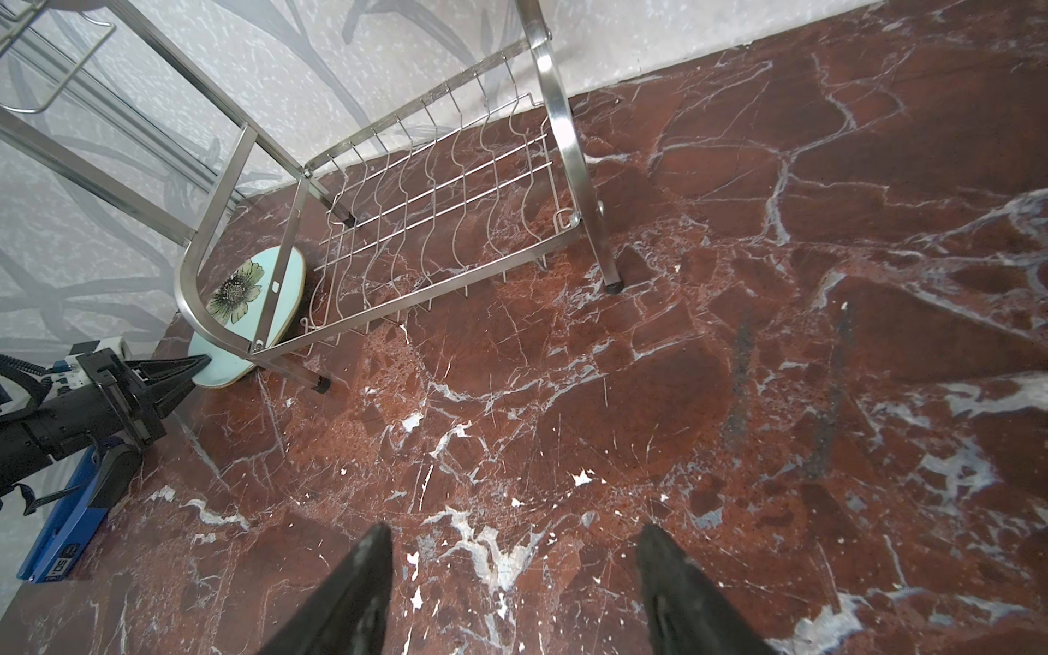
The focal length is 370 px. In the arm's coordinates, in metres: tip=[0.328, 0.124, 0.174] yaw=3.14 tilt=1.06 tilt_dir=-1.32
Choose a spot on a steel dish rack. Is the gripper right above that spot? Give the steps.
Steel dish rack: at (478, 226)
Spot straight below the gripper: (618, 554)
Offset right in the image ≈ -0.104 m
Offset up in the image ≈ 0.296 m
Image right, in the arm's axes = (cos(yaw), sin(yaw)) = (cos(3.14), sin(3.14)) = (-1.000, 0.002)
Image up, in the arm's axes = (-sin(yaw), cos(yaw)) = (-0.002, -1.000)
Move = offset right × image right + offset up × image up = -0.104 × (-1.000, 0.002) + 0.296 × (-0.002, -1.000) = (0.103, -0.296) m
Goal = tip + move = (0.328, 0.124) + (0.103, -0.296) = (0.431, -0.172) m
Distance to move = √(0.103² + (-0.296)²) = 0.313 m
Lined up (within 0.02 m)? 0.313 ≥ 0.02, so no
